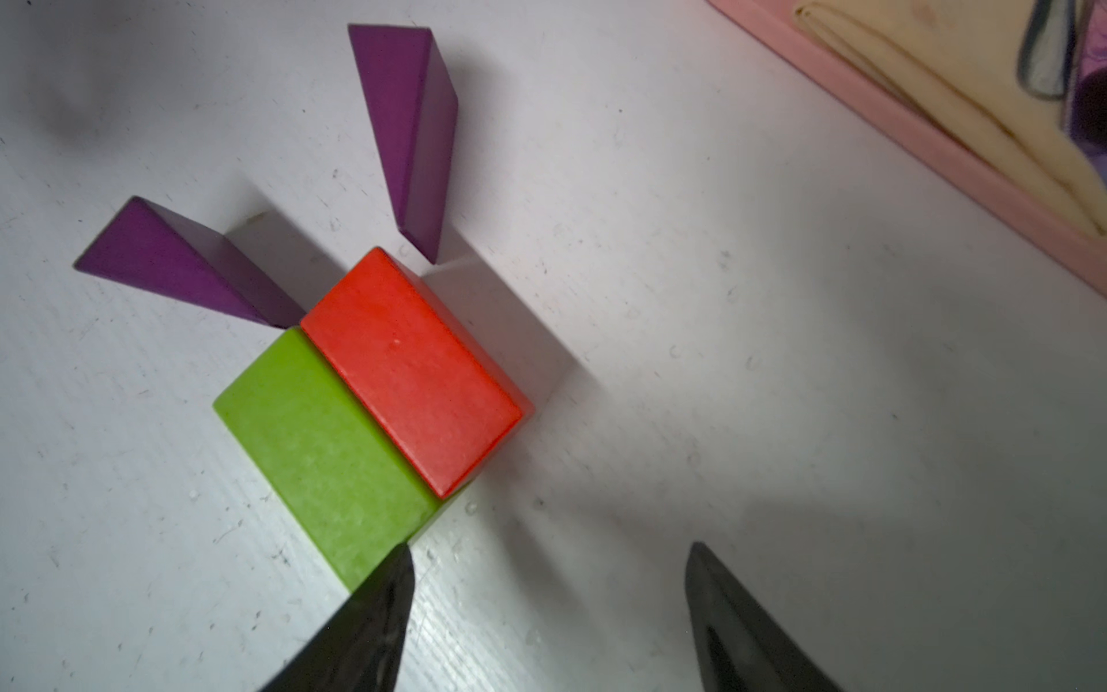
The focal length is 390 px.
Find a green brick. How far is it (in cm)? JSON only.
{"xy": [343, 479], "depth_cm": 9.8}
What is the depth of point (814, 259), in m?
0.128
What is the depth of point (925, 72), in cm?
11.1
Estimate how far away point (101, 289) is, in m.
0.140
